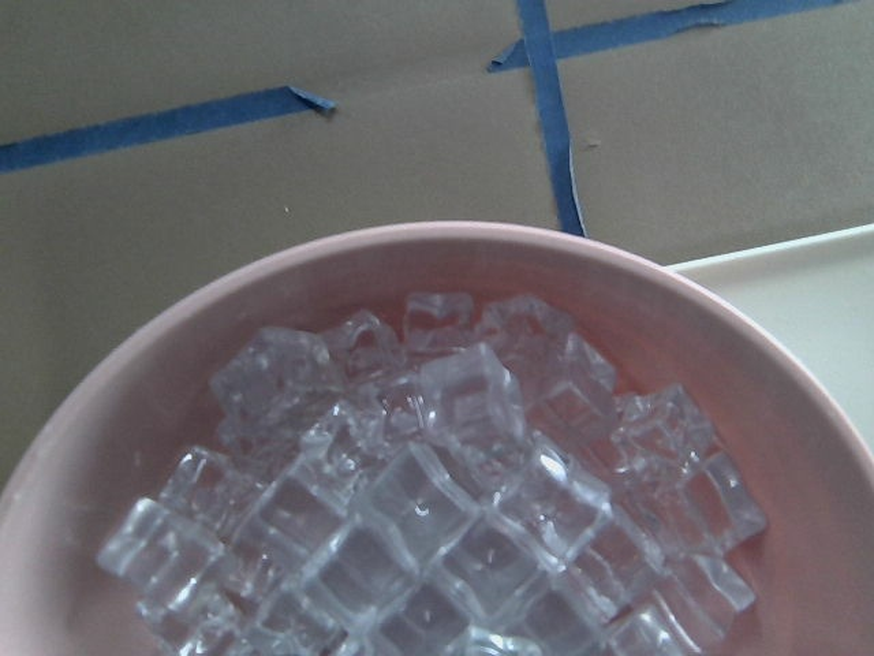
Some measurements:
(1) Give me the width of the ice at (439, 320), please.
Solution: 0.018 metres.
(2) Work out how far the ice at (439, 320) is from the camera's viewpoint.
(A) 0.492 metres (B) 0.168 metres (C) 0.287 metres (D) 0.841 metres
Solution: B
